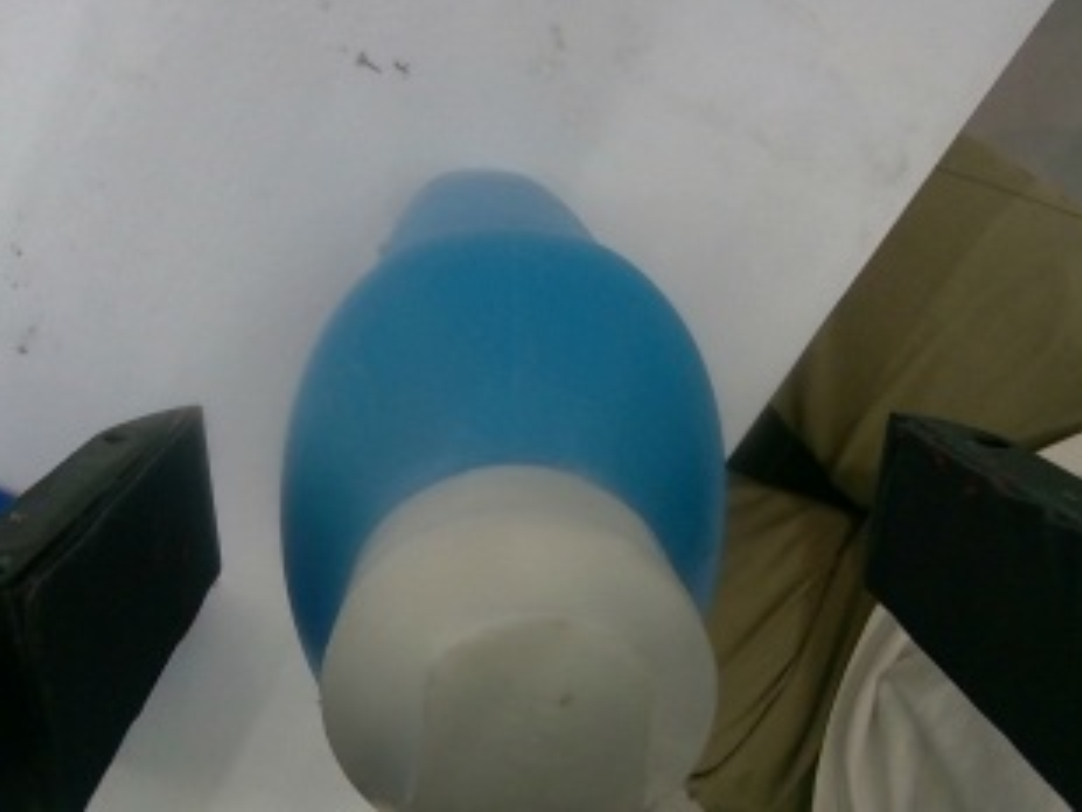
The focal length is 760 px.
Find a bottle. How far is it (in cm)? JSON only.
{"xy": [505, 470], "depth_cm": 5.7}
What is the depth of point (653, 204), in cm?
23.9
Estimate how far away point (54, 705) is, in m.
0.065
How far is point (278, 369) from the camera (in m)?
0.251
